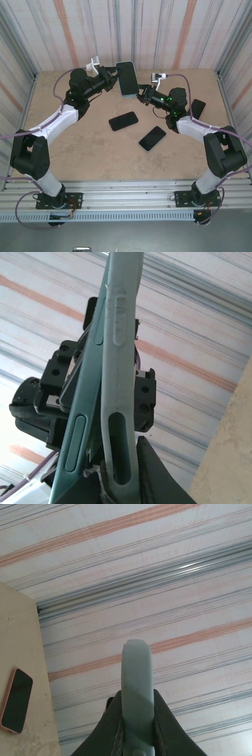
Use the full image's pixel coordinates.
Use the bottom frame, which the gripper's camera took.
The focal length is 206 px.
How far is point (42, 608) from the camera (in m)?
0.770
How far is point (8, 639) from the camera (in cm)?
53.7
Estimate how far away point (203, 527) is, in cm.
57.6
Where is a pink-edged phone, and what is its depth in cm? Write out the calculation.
Location: (15, 700)
Edge pixels: (7, 731), (24, 672)
Apparent span = √((24 - 7)² + (731 - 672)²) = 61 px
Real span ≈ 14.7 cm
Distance = focal length × real span / apparent span = 206 × 14.7 / 61 = 49.6 cm
